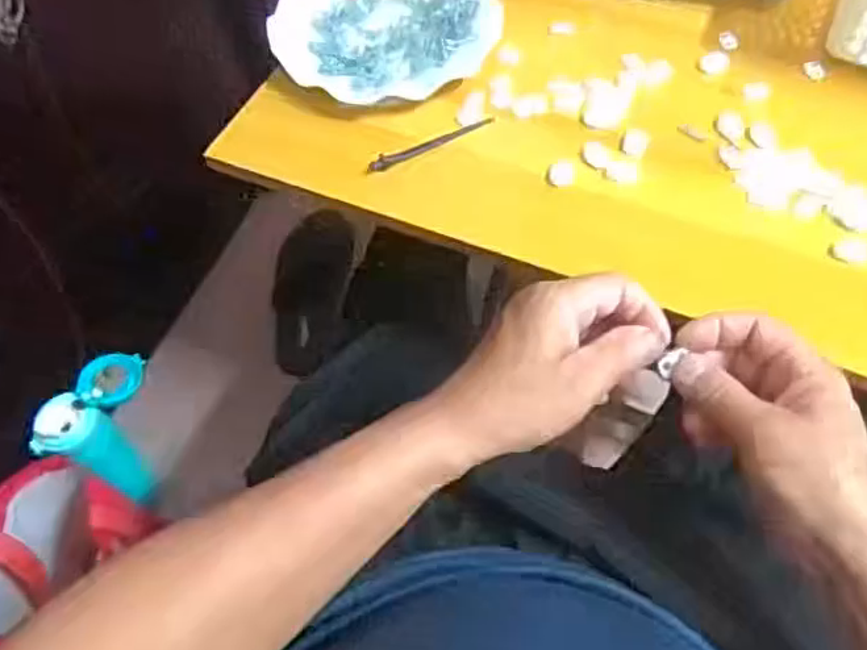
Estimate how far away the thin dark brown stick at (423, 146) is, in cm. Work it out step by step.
Opposite edges: (368, 172), (492, 117)
True size ≈ 10.2 cm
Apparent size = sqrt((492 - 368)^2 + (172 - 117)^2) = 136 px
Focal length ≈ 760 px
Distance = focal length * true size / apparent size = 760 * 10.2 / 136 = 57.0 cm
